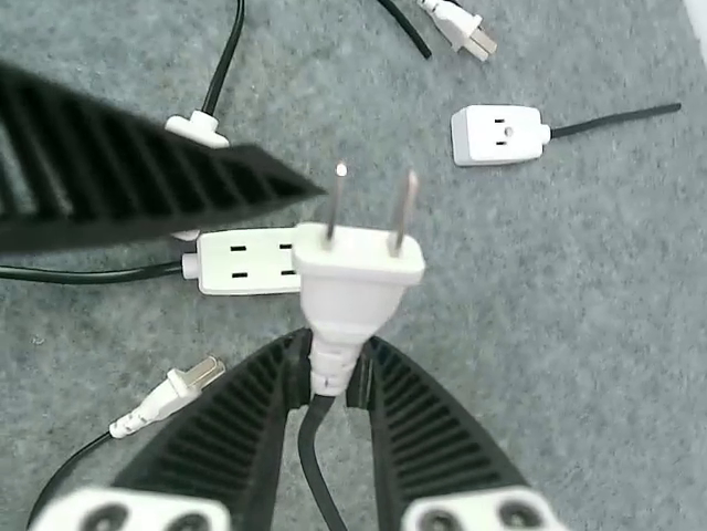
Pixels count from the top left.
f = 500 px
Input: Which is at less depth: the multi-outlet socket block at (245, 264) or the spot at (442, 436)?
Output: spot at (442, 436)
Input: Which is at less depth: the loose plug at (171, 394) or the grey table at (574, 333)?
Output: loose plug
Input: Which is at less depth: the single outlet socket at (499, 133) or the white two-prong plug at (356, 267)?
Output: white two-prong plug
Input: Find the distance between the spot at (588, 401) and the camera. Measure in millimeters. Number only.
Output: 318
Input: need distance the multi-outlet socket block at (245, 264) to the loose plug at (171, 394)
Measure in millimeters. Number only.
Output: 64
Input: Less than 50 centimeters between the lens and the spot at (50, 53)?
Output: yes
